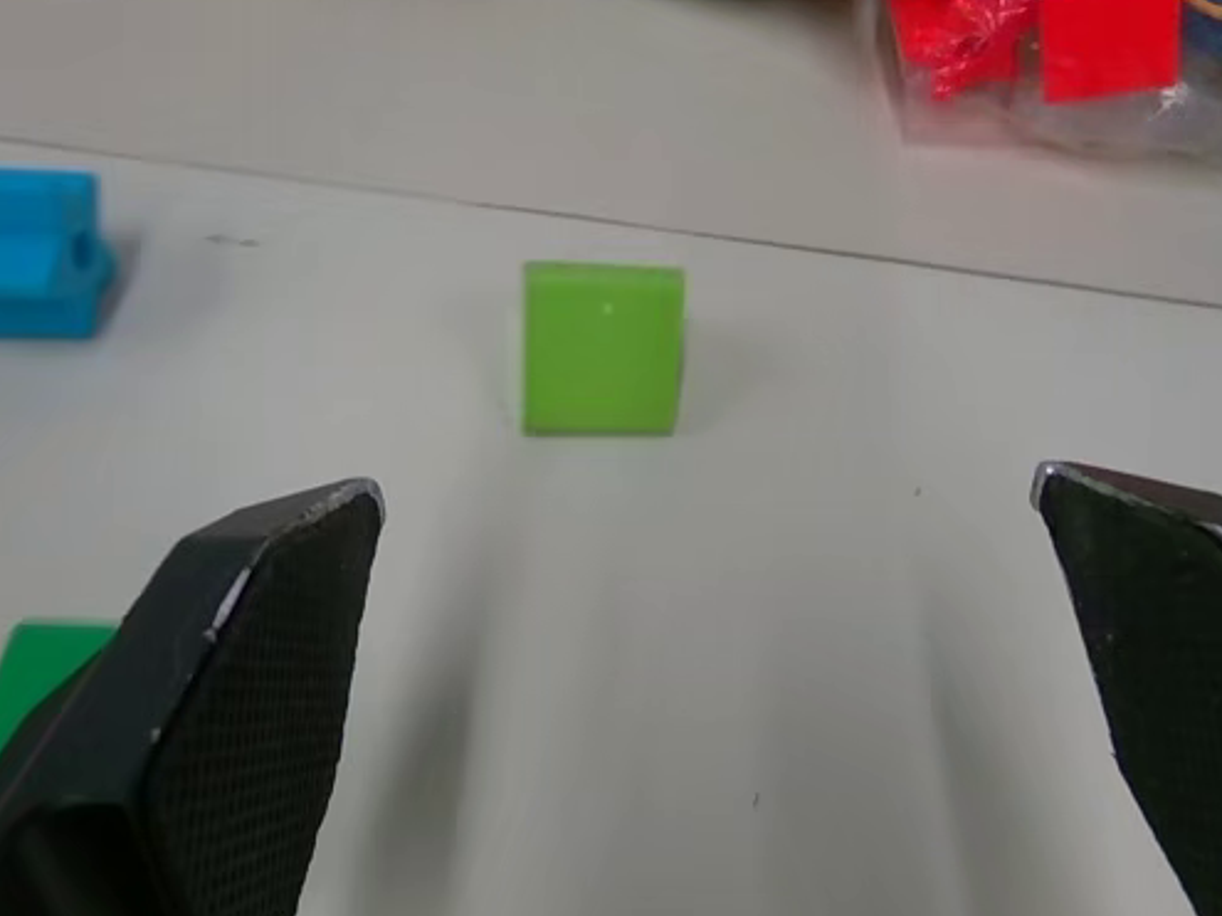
**If you subtract the horizontal image position of the blue block seen at (3, 250) from that of the light green block seen at (606, 324), measured from the left edge, is the result positive?
A: no B: yes**
B

**Counting items across the picture from one side, which side, left or right, should you count from for the light green block seen at (606, 324) to be counted after the blue block seen at (3, 250)?
A: left B: right**
A

